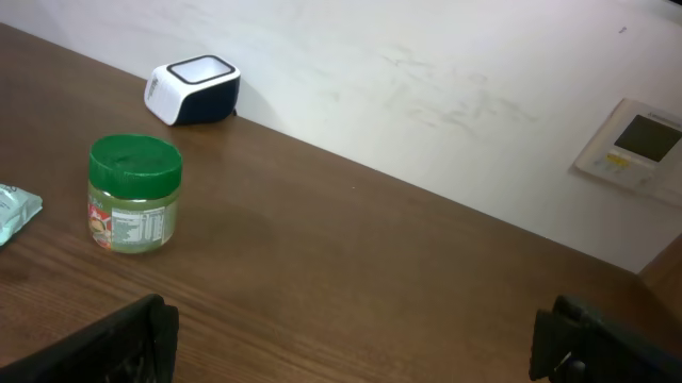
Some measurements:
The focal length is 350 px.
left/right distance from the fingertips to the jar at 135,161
Close to 0.158 m to the left.

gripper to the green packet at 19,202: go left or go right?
The green packet at 19,202? left.

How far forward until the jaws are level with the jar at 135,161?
0.179 m or so.

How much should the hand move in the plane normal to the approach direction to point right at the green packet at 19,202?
The gripper should go 0.249 m to the left and 0.048 m down.

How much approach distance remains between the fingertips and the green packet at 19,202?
About 0.165 m.

